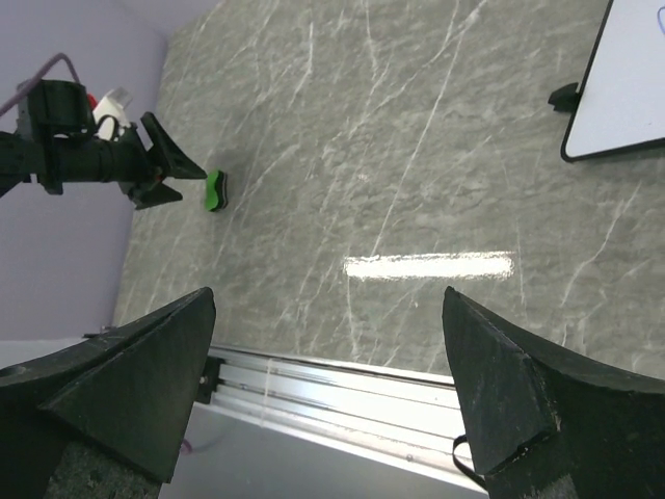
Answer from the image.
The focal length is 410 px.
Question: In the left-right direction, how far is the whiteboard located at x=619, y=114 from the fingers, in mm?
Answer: right 231 millimeters

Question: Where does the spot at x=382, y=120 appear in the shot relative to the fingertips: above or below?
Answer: above

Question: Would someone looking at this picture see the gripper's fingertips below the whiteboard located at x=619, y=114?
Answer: yes

